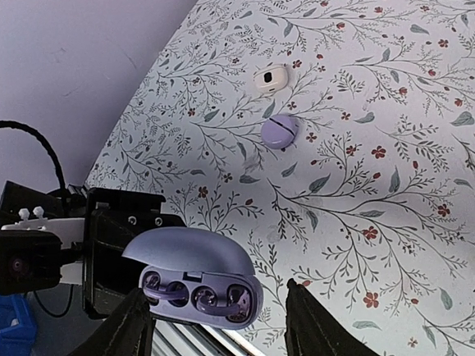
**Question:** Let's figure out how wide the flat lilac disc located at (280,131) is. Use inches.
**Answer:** around 2.1 inches

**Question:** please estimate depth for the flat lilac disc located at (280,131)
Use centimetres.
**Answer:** around 36.2 centimetres

